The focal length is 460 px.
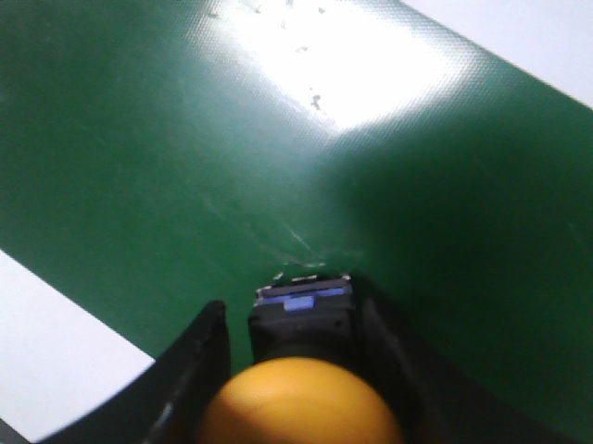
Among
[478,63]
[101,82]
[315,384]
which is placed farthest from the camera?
[101,82]

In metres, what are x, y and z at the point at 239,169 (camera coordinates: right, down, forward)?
(-0.018, -0.014, 0.154)

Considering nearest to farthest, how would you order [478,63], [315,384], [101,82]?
[315,384] < [478,63] < [101,82]

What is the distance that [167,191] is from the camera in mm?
160

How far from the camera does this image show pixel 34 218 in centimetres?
17.1

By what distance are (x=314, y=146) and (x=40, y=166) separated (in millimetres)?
101

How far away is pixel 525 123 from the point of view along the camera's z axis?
134 mm

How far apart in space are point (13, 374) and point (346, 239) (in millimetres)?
235

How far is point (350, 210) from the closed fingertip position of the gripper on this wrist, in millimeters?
48

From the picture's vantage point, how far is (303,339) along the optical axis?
10.9 centimetres

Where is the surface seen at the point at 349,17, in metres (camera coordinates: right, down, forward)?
(0.017, -0.059, 0.140)

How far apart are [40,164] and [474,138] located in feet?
0.49

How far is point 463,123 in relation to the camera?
138 mm

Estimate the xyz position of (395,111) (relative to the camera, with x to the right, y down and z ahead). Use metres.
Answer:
(0.031, -0.031, 0.141)

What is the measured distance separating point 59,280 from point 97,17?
96 mm

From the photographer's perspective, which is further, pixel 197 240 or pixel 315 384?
pixel 197 240

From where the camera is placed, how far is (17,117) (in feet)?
0.55

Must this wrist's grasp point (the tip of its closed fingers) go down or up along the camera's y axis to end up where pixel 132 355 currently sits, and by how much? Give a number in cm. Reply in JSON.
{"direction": "down", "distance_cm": 4.8}

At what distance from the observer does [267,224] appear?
0.15 m

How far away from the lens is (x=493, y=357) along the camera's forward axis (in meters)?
0.14

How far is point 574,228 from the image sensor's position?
0.444 feet

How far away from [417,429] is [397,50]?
10.7 cm

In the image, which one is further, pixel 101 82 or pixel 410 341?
pixel 101 82

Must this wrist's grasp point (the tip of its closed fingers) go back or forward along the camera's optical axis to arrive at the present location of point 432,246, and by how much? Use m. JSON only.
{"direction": "forward", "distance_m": 0.027}

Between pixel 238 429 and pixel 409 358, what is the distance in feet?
0.11

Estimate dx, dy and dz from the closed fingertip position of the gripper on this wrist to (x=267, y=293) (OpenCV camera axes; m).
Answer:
(-0.010, -0.009, 0.010)

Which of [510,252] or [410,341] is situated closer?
[410,341]
